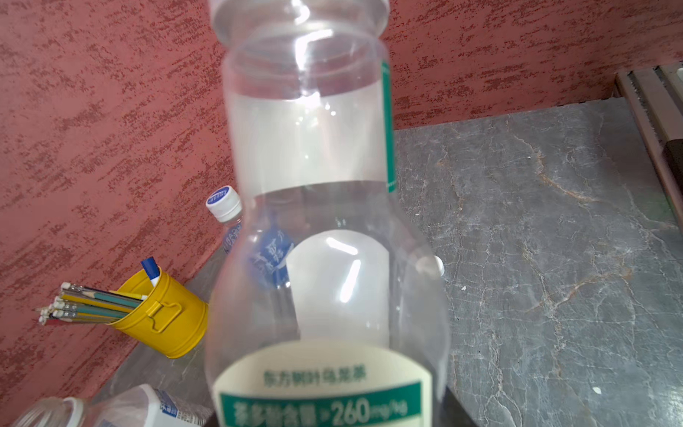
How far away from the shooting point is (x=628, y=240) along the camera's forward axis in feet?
0.901

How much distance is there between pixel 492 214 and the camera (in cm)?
36.2

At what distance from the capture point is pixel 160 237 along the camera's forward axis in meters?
0.521

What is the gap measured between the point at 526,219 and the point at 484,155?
157 mm

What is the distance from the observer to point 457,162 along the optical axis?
467 mm

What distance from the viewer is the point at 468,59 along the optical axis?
540mm

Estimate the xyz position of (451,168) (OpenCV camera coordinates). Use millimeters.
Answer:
(201, -77, 463)

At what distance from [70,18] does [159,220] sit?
33.8 centimetres

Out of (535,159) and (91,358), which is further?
(91,358)

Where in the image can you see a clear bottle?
[312,145]

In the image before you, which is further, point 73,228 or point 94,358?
point 94,358

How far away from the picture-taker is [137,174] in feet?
1.576

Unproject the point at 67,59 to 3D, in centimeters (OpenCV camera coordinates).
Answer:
(-44.3, -23.3, 39.7)

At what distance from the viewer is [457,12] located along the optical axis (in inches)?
19.43

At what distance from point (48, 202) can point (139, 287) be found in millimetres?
184

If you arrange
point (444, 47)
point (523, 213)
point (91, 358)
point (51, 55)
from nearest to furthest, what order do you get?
point (523, 213), point (51, 55), point (91, 358), point (444, 47)

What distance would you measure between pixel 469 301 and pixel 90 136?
24.93 inches

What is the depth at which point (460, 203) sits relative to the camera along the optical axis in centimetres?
39.8
